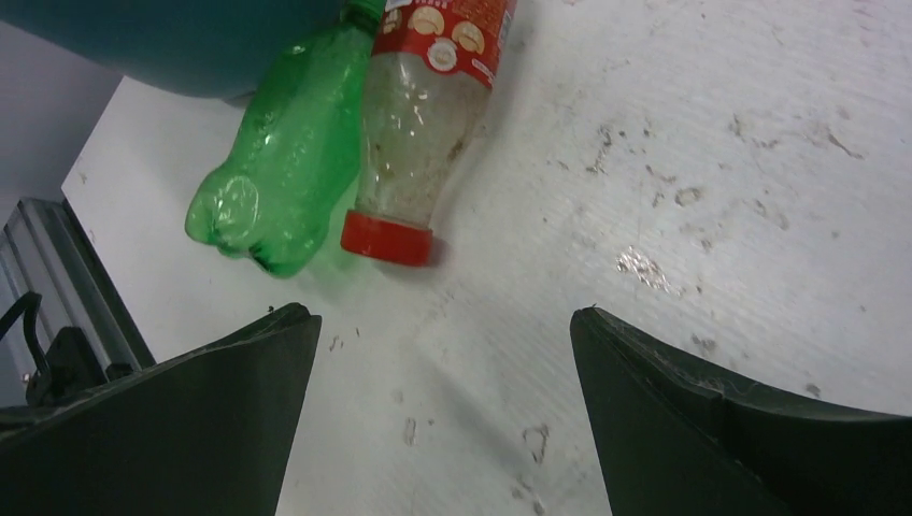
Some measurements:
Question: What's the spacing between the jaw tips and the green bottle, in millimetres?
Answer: 106 mm, roughly.

